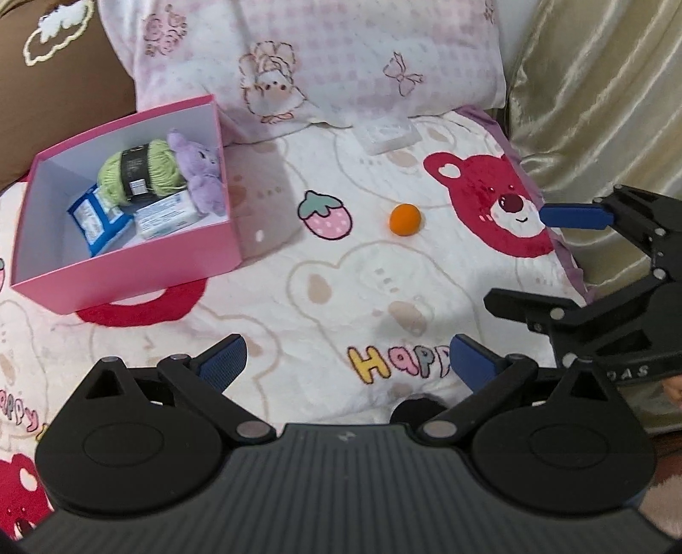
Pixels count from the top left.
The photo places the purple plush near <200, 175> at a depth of 35.6 centimeters.
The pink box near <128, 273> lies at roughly 28.2 centimeters from the camera.
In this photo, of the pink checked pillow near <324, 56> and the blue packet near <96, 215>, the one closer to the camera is the blue packet.
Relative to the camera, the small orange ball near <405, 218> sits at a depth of 39.7 centimeters.
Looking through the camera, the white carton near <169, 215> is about 35.8 centimeters away.
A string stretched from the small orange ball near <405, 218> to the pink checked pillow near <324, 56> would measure 27.1 centimeters.
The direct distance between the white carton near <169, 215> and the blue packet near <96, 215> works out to 12.2 centimeters.
